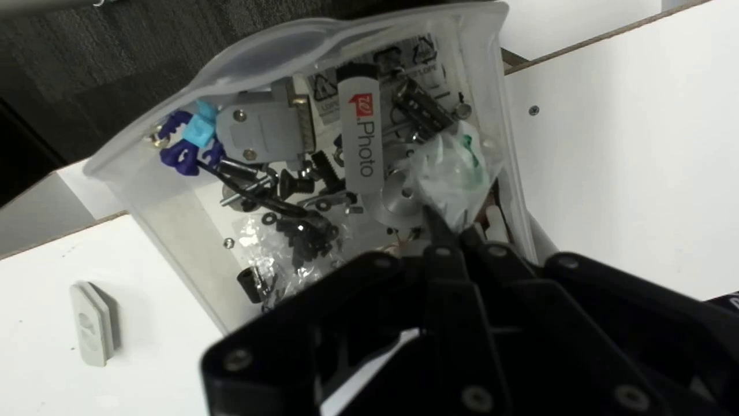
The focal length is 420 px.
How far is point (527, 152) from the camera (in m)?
0.331
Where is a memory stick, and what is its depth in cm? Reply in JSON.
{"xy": [360, 138], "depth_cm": 17.4}
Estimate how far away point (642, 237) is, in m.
0.375
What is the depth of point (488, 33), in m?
0.143
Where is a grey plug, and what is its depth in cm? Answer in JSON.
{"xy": [260, 127], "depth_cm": 17.5}
